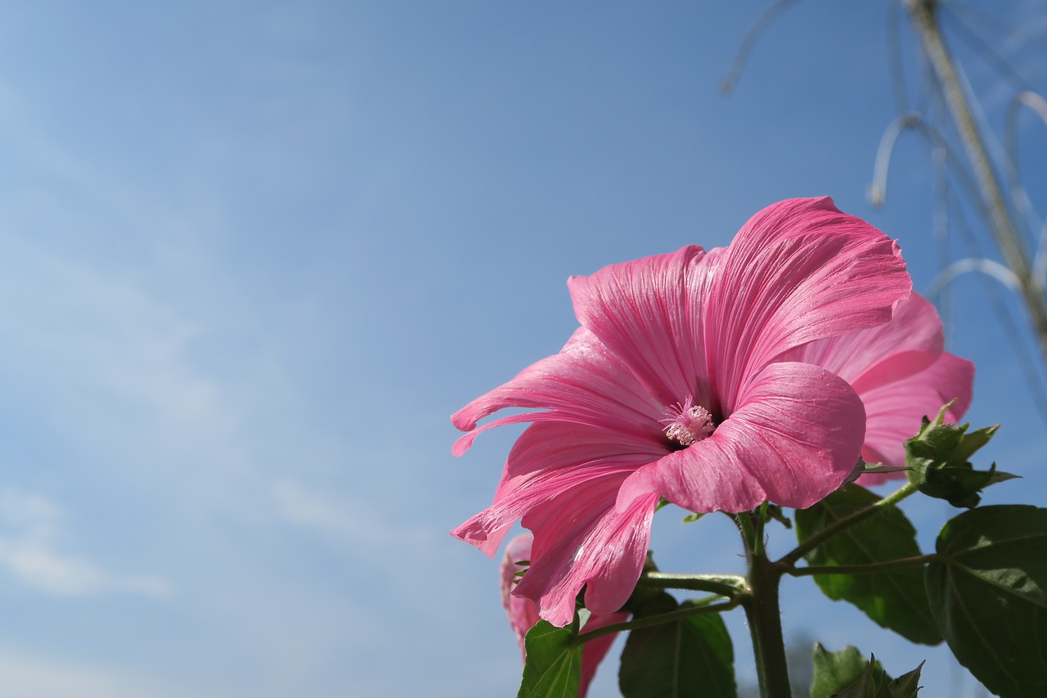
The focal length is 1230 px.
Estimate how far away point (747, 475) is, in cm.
18.1
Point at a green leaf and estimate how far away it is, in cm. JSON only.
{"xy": [867, 549], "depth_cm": 26.0}
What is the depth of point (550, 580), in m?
0.191
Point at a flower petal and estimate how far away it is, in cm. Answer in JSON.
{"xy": [766, 447], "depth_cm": 18.4}
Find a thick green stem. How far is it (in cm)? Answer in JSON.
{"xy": [695, 583], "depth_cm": 22.2}
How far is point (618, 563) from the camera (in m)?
0.185
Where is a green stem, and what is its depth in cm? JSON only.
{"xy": [657, 619], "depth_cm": 21.6}
